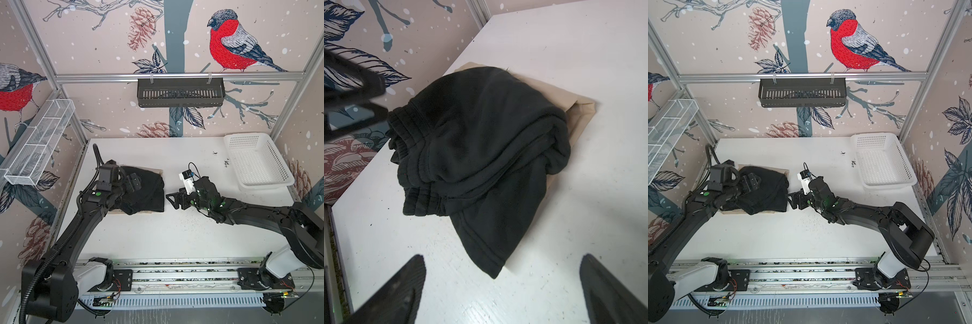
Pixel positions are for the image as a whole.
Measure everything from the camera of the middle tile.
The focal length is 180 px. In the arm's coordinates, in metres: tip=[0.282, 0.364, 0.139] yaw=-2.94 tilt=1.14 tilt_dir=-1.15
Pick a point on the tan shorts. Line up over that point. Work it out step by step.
Tan shorts: pixel (582, 115)
Going straight down, the gripper lands at: (555, 279)
Offset right in the picture ≈ 0.075 m
Offset up in the picture ≈ 0.189 m
Picture right, in the arm's axes = (cos(yaw), sin(yaw)) = (cos(-2.94), sin(-2.94)) = (-0.980, -0.200)
Picture up, in the arm's axes = (-sin(yaw), cos(yaw)) = (0.200, -0.980)
Move = offset right × picture right + offset up × picture up = 0.075 × (-0.980, -0.200) + 0.189 × (0.200, -0.980) = (-0.036, -0.200) m
Goal = tip + move = (0.282, 0.364) + (-0.036, -0.200) = (0.246, 0.164) m
Distance to move = √((-0.036)² + (-0.200)²) = 0.203 m
Lined up to begin with (within 0.02 m)? 0.203 ≥ 0.02, so no
